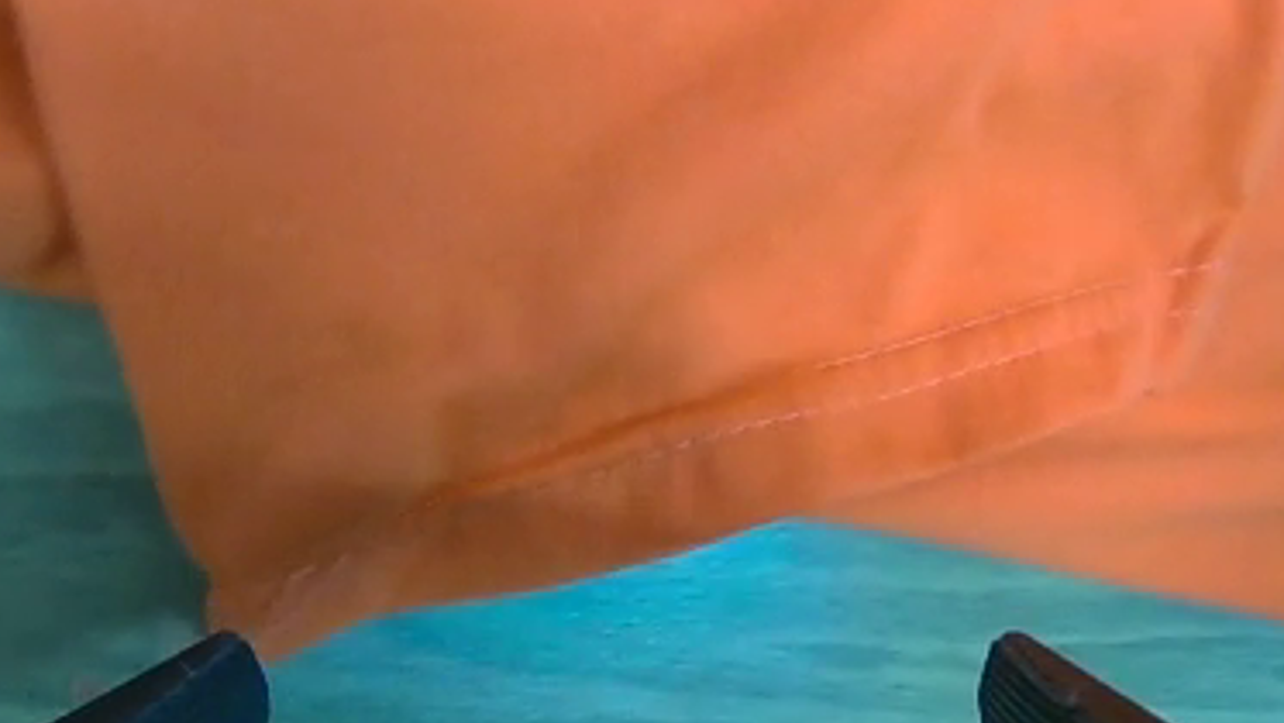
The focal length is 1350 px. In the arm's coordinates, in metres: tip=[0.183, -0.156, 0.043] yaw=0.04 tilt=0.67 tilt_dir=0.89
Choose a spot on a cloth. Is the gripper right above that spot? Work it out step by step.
Cloth: at (1123, 118)
Spot straight below the gripper: (520, 572)
Gap right in the image ≈ 0.091 m
Gap up in the image ≈ 0.050 m
Image right, in the arm's axes = (cos(yaw), sin(yaw)) = (cos(0.04), sin(0.04)) = (0.999, 0.040)
Image up, in the arm's axes = (-sin(yaw), cos(yaw)) = (-0.040, 0.999)
Move = gap right × image right + gap up × image up = 0.091 × (0.999, 0.040) + 0.050 × (-0.040, 0.999) = (0.089, 0.054) m
New position = tip + move = (0.183, -0.156) + (0.089, 0.054) = (0.272, -0.102) m
Distance to move = √(0.089² + 0.054²) = 0.104 m
Lined up (within 0.02 m)? 0.104 ≥ 0.02, so no
